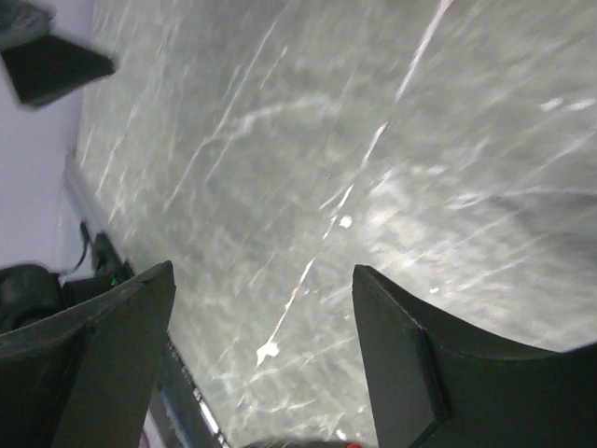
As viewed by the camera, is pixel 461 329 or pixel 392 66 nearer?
pixel 461 329

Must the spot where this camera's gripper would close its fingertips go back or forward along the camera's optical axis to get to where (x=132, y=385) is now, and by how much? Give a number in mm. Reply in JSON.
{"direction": "back", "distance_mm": 41}

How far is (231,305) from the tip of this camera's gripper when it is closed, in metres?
0.21

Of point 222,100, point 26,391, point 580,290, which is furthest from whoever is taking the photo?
point 222,100

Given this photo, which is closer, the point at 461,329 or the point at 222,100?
the point at 461,329

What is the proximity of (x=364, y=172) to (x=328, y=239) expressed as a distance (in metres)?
0.05

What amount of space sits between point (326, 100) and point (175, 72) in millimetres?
202

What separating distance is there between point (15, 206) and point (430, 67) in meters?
0.71

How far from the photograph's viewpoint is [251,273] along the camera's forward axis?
0.33 metres

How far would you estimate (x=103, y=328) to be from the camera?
89 mm

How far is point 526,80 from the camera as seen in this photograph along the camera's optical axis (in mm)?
180

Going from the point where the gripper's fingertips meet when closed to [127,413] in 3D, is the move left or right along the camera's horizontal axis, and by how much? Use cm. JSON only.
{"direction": "left", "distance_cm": 3.2}

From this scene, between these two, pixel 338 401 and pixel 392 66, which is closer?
pixel 392 66

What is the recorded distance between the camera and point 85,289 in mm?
479

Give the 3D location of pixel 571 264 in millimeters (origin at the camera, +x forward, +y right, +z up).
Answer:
(174, 114, -17)

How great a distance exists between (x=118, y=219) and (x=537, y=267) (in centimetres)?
48.7

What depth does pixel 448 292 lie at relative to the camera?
212 millimetres

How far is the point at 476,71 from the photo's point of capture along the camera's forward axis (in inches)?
7.65

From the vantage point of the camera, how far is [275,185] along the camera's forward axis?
29.9 cm

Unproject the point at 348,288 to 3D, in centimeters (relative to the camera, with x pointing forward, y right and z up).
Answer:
(25.8, 3.1, -4.1)

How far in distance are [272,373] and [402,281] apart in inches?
5.71

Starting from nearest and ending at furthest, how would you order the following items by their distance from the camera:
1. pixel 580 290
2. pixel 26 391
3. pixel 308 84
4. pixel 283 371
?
pixel 26 391 < pixel 580 290 < pixel 308 84 < pixel 283 371

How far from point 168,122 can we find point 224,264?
0.537 feet

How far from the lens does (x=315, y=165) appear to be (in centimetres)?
27.1

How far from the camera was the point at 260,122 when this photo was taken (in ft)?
1.01

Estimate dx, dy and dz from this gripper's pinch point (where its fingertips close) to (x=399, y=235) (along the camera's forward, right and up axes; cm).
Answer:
(8.1, 6.9, 1.1)

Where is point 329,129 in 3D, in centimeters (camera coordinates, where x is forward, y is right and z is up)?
(26.0, 2.0, 6.0)
